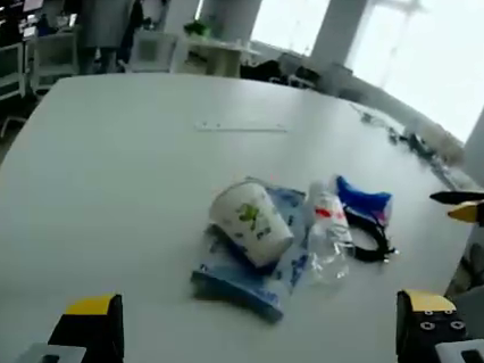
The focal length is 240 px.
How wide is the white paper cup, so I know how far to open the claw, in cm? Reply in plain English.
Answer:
Width-wise, the white paper cup comes in at 5.9 cm.
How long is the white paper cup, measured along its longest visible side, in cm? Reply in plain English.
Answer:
At its longest, the white paper cup measures roughly 9.1 cm.
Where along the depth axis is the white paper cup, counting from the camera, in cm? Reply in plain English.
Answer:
From the viewpoint of this photo, the white paper cup is 25.2 cm away.
